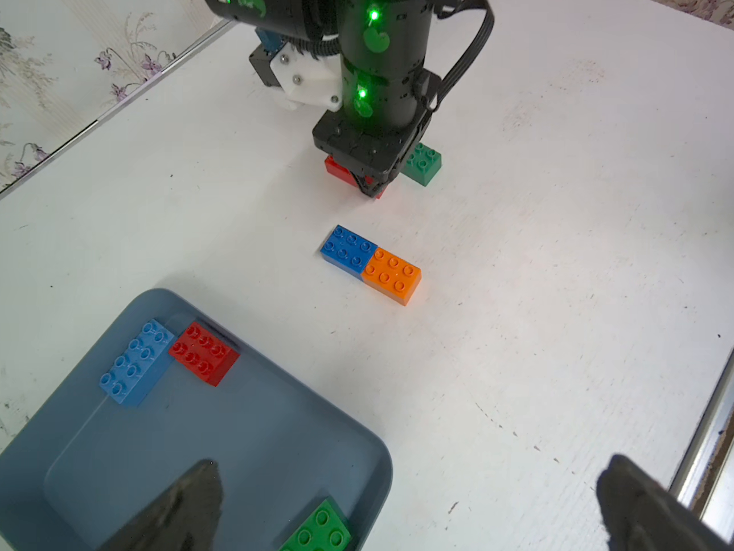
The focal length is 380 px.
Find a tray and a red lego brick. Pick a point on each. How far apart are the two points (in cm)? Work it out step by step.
Tray: pixel (95, 457), depth: about 32.5 cm
Red lego brick: pixel (205, 355), depth: about 33.8 cm
Gap across the image: about 11.7 cm
Depth gap = 33.8 - 32.5 = 1.3 cm
Total distance = sqrt(gap across the image^2 + depth gap^2) = sqrt(11.7^2 + 1.3^2) = 11.8 cm
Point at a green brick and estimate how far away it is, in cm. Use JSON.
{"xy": [319, 540], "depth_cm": 27.1}
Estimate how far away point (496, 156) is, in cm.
42.9
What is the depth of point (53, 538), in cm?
28.8
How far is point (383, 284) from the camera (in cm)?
35.7
